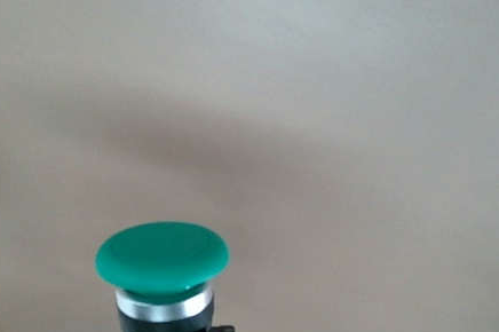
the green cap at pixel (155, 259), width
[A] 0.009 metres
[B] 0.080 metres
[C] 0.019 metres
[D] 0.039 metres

D

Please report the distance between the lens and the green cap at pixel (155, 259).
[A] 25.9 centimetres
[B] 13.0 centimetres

B

